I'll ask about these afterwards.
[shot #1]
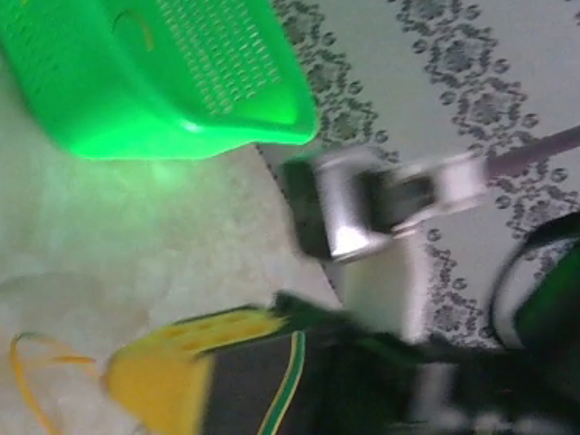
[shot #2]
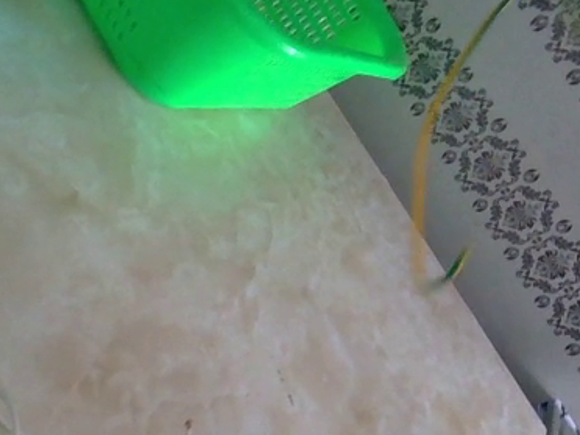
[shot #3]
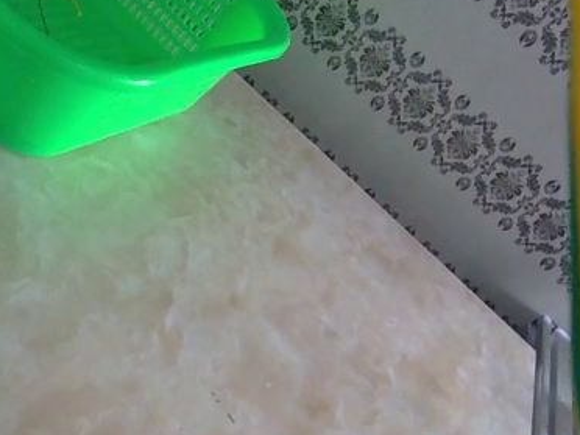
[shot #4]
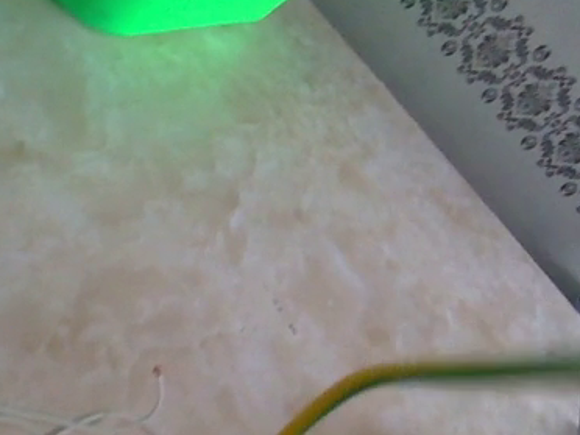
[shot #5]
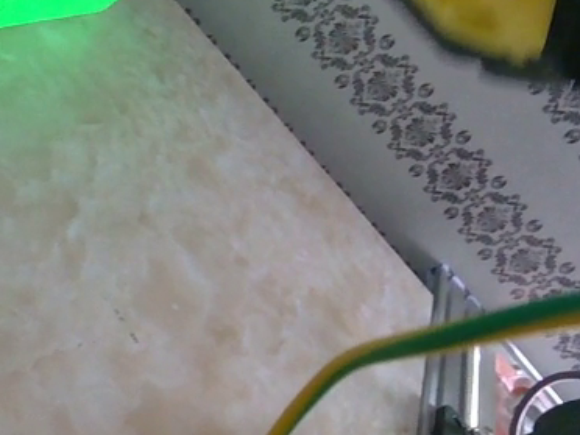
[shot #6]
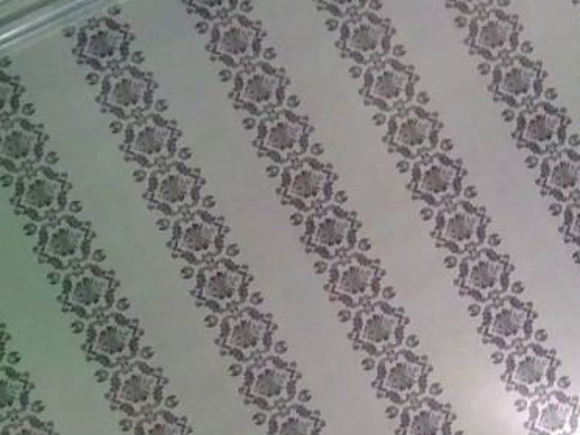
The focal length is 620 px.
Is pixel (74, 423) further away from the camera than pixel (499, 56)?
no
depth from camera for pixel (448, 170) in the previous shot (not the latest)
64.5 cm
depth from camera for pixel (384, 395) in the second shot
40.1 cm
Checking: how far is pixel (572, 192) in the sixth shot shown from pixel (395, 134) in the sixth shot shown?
21.3 cm
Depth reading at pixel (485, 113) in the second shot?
64.3 cm
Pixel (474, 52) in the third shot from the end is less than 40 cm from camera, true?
no
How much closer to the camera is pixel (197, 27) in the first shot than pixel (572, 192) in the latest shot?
17.1 cm
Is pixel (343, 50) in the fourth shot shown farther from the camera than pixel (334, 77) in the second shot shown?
yes
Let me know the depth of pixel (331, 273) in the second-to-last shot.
49.5 cm
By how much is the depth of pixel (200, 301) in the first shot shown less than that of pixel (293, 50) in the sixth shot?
27.6 cm
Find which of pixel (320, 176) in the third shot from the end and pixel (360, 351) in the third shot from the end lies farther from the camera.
pixel (320, 176) in the third shot from the end
